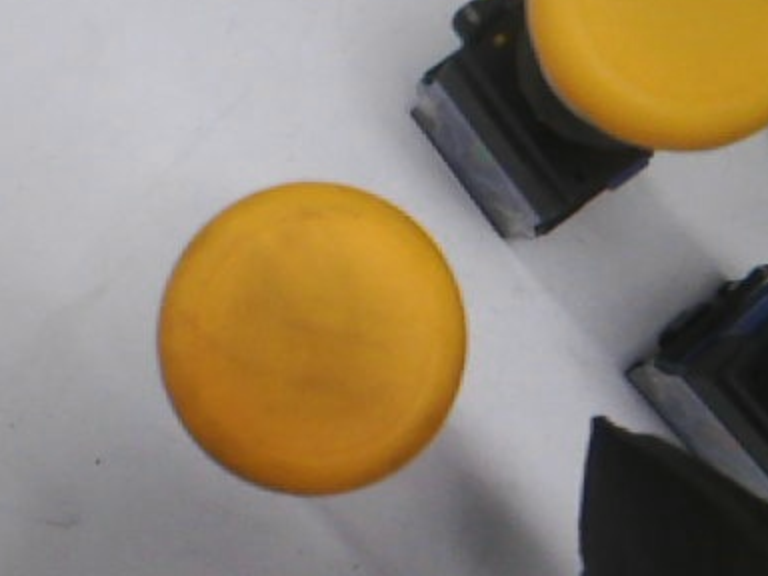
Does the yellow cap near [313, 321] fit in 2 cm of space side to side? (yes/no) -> No.
